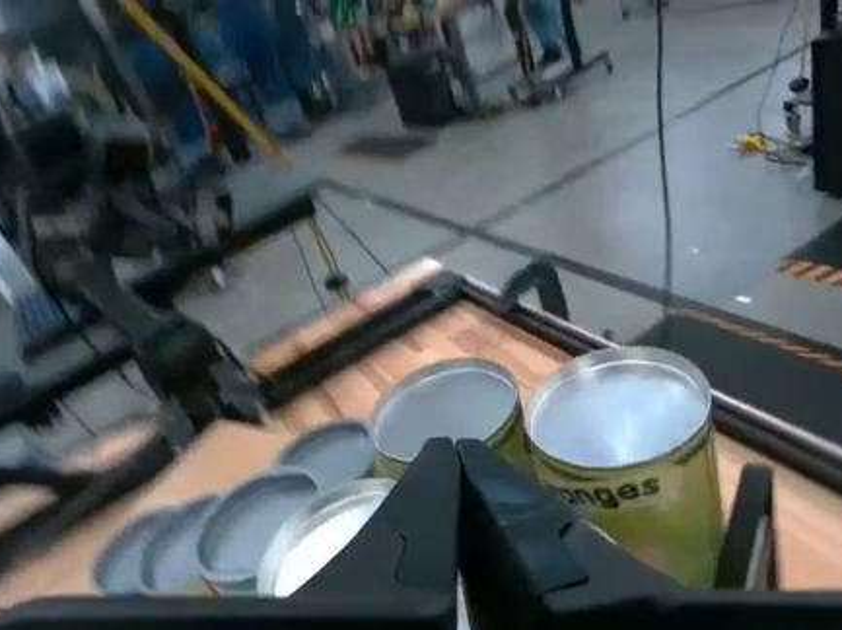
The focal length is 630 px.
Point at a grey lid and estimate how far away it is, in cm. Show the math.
Position in the image: (619, 409)
Endpoints: (527, 408), (708, 408)
Size in the image = 708 - 527 = 181 px
Real size ≈ 6.6 cm
Distance = focal length · real size / size in the image = 630 · 6.6 / 181 = 23.0 cm
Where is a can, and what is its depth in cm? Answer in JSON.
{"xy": [454, 401], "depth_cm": 27.9}
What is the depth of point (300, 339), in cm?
93.3
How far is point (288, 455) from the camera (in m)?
0.358
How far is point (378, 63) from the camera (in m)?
5.610
